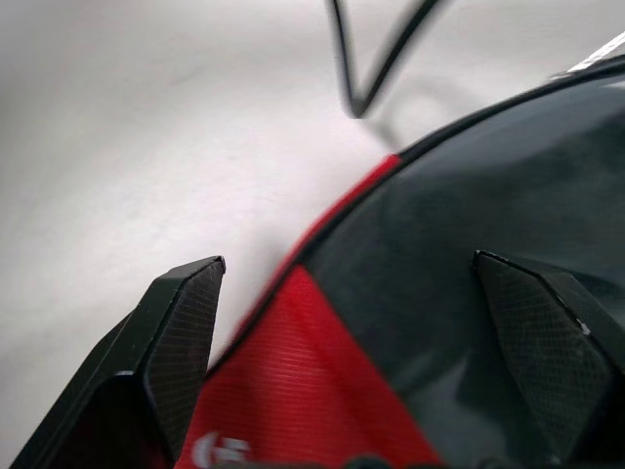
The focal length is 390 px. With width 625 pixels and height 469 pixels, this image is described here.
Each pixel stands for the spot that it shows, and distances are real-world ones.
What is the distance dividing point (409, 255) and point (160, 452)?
2.92 inches

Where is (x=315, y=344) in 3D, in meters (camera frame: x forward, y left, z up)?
(0.099, -0.002, -0.028)

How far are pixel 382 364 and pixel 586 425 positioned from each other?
42mm

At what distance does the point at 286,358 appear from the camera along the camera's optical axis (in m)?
0.10

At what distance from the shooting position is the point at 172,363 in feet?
0.22

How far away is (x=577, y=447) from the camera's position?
67 millimetres

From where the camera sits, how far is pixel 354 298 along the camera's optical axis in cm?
10.2

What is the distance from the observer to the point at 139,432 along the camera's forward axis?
0.06 m

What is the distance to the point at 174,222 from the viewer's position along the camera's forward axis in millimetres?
144

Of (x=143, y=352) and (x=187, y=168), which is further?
(x=187, y=168)

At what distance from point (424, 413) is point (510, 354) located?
0.079 feet

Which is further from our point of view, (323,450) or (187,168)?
(187,168)

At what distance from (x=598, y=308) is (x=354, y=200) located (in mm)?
63

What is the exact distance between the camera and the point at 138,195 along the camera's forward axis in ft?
0.50

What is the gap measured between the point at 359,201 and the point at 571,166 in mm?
59

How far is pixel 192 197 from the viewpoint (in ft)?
0.48

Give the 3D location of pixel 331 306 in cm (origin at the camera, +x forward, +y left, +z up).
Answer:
(10.2, -0.6, -1.9)

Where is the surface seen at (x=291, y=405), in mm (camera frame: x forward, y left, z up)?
(95, 4, -42)

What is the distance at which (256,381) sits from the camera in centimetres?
9.9

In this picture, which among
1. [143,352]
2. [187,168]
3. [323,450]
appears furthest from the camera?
[187,168]

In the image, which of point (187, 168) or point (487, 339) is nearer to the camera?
point (487, 339)

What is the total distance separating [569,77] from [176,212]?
0.447ft

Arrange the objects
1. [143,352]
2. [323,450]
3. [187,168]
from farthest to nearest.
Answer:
1. [187,168]
2. [323,450]
3. [143,352]
